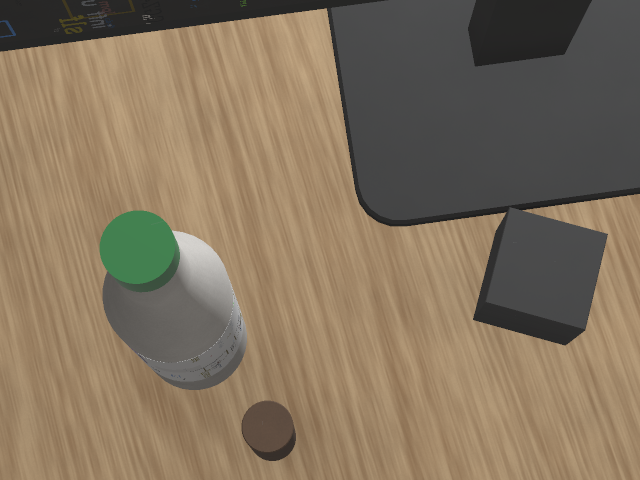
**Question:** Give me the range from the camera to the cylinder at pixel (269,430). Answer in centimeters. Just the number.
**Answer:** 62.5

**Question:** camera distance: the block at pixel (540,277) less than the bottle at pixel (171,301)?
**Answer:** no

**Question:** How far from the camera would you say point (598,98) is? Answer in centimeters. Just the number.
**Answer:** 73.1

